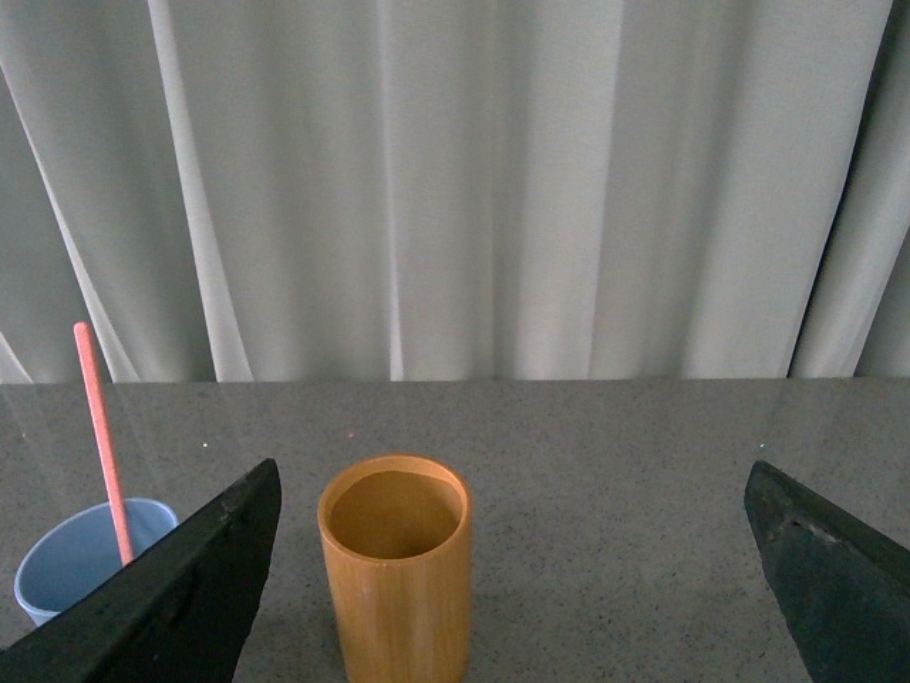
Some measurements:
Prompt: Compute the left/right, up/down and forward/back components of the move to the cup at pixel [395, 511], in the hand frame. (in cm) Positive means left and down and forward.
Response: [4.5, 18.8, 17.2]

